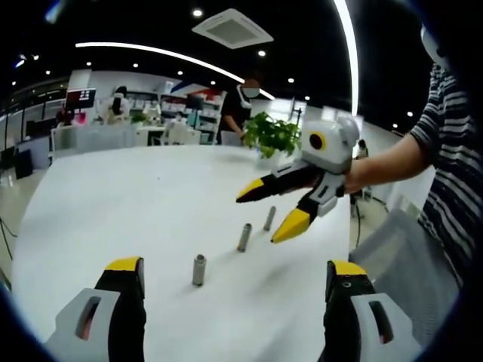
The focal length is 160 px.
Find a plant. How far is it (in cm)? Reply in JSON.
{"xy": [272, 135], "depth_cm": 87.1}
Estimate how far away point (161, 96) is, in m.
3.87
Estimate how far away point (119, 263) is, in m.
0.07
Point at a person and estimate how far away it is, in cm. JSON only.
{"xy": [238, 112], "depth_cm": 141.1}
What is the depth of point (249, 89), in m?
1.28
